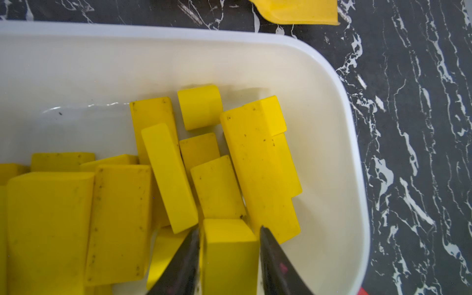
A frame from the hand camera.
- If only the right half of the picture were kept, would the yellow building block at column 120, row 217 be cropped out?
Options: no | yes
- yes
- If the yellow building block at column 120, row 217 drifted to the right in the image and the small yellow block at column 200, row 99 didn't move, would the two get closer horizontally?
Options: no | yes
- yes
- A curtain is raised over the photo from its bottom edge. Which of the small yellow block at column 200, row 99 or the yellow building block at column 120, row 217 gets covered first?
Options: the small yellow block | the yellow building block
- the yellow building block
